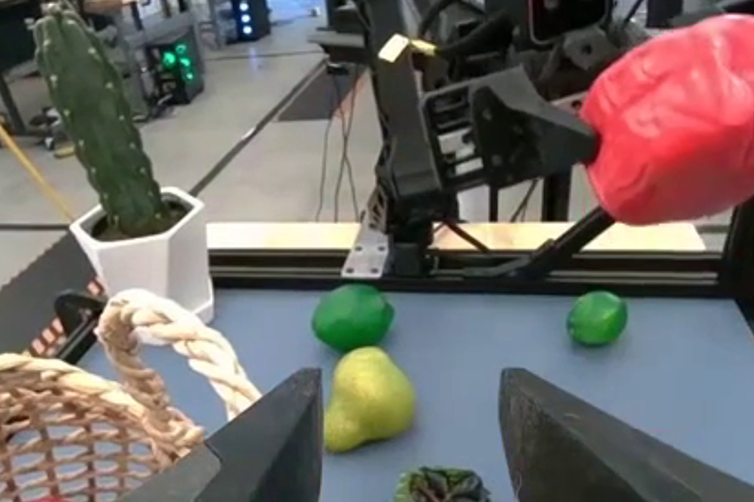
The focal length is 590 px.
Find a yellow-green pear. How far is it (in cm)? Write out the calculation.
Location: (370, 416)
Edges: (369, 347), (369, 440)
Size in pixels = 440 − 347 = 93 px
Physical size ≈ 8.1 cm
Distance from the camera = focal length × physical size ÷ size in pixels = 590 × 8.1 ÷ 93 = 51.4 cm
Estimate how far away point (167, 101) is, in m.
4.644
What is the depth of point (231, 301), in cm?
74.6
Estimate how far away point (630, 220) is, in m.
0.247
